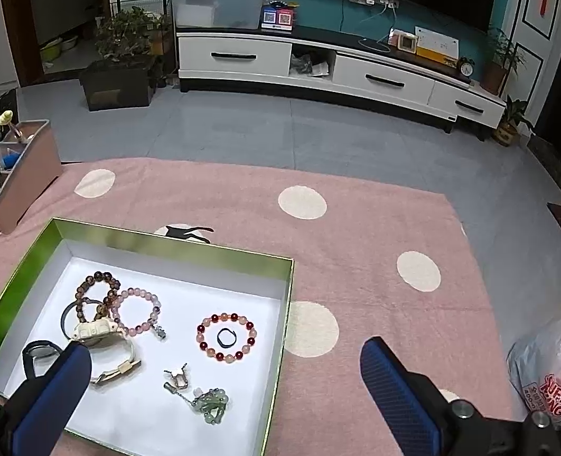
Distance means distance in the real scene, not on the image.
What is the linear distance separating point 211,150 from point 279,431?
1.224 meters

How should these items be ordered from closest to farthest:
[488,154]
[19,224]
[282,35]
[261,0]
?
[19,224] < [261,0] < [282,35] < [488,154]

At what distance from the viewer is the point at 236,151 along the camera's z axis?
4.415ft

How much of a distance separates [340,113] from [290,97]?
30.1 centimetres

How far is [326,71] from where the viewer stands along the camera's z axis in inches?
65.91

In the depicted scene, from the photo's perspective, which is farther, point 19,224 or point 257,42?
point 257,42

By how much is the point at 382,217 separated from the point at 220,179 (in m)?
0.256

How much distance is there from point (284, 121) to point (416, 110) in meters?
0.835

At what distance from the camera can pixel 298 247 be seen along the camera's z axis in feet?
1.379

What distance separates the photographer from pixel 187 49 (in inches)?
58.97

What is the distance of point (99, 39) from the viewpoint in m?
1.433

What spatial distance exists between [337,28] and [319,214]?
175.1 centimetres

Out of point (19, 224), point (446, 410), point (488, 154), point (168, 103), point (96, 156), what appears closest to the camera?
point (446, 410)

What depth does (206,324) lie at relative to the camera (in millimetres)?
322

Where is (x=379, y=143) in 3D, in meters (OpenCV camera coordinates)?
(0.511, -0.427, 1.574)

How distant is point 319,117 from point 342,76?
27.9 cm

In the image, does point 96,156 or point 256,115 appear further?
point 256,115

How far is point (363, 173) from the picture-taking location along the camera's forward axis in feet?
4.509

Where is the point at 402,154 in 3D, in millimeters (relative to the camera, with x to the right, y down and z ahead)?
(633, -378, 1555)

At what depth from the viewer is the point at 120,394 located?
0.830 ft

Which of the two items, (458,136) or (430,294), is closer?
(430,294)

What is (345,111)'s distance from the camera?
175.9cm

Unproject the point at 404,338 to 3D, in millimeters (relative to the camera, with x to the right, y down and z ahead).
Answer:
(149, 125, 346)
